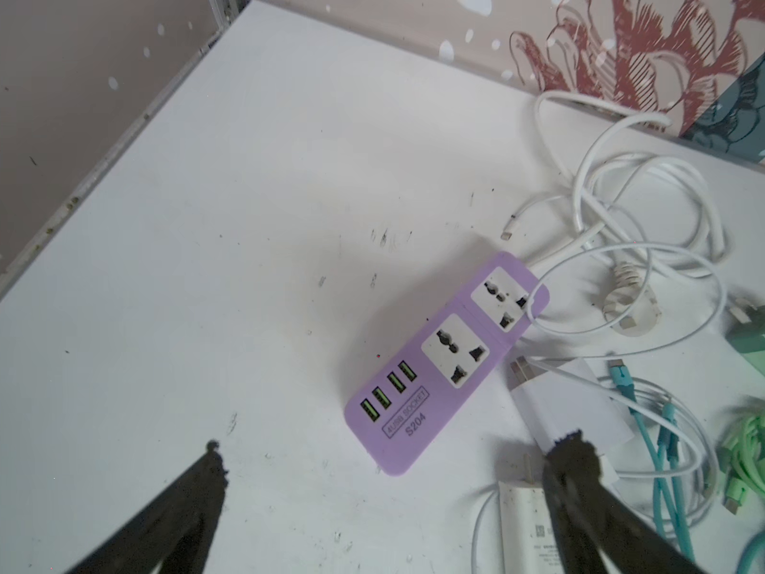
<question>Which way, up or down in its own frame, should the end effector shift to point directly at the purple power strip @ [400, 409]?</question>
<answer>down</answer>
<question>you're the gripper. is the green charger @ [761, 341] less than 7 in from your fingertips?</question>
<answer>no</answer>
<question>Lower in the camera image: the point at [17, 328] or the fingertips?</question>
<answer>the fingertips</answer>
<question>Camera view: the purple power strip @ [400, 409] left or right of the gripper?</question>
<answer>right</answer>
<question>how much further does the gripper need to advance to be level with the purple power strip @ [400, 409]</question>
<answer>~7.9 cm</answer>
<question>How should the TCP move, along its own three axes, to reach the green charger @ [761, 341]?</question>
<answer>right 28.5 cm, down 5.8 cm, forward 12.9 cm</answer>
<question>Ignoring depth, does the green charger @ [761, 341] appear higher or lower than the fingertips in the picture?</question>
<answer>higher</answer>
